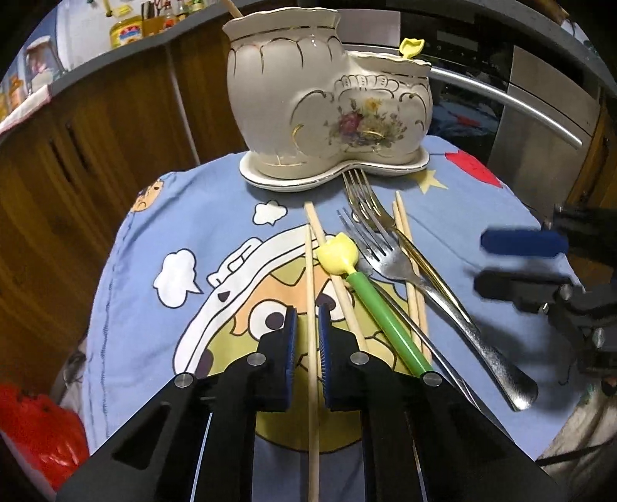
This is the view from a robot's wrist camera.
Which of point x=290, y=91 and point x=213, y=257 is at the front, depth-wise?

Point x=290, y=91.

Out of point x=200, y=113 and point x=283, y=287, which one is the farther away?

Point x=200, y=113.

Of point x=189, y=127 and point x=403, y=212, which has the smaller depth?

Point x=403, y=212.

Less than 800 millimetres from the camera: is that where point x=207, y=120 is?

Yes.

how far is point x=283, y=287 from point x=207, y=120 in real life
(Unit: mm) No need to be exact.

Approx. 698 millimetres.

